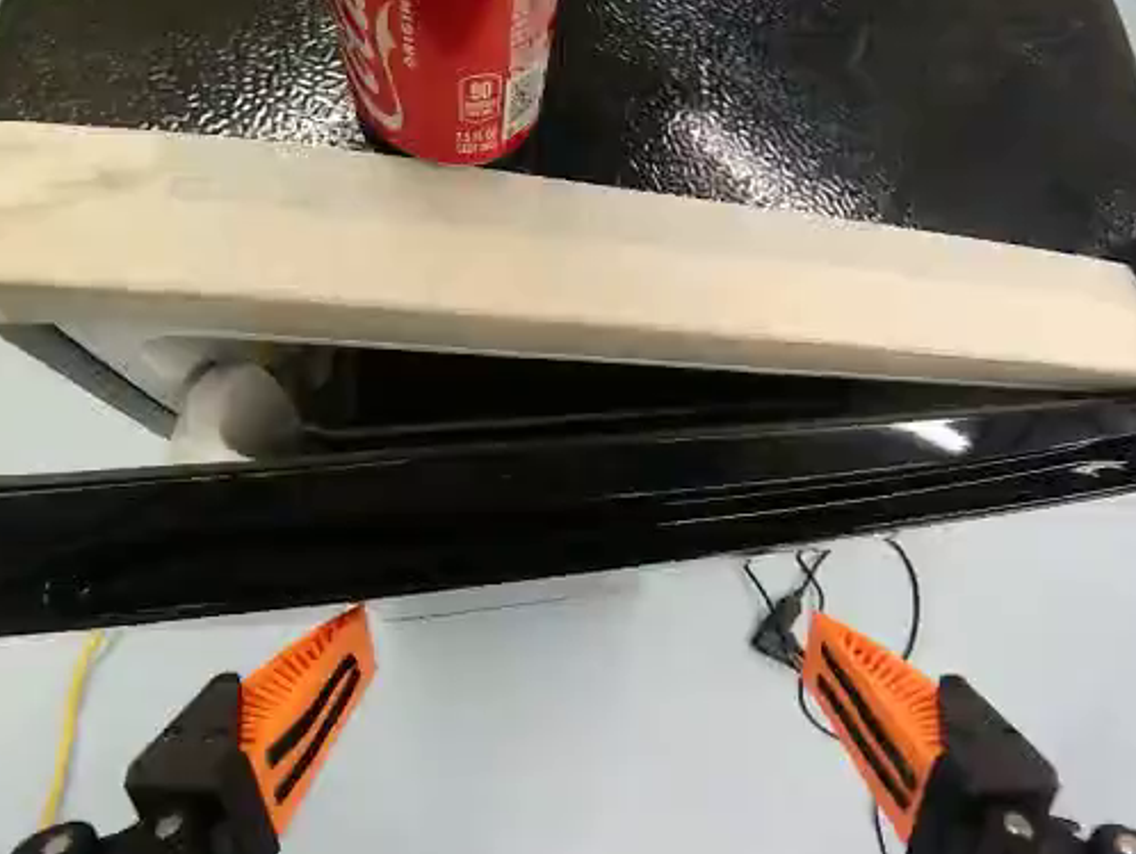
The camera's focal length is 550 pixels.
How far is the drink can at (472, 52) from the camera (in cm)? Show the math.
Real span ≈ 5.9 cm
Endpoints: (343, 52), (548, 52)
Span in pixels = 548 - 343 = 205 px
Distance from the camera = focal length · real span / span in pixels = 550 · 5.9 / 205 = 15.8 cm
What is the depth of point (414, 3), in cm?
13.5
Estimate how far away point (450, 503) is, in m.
0.154
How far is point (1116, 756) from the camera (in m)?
1.157
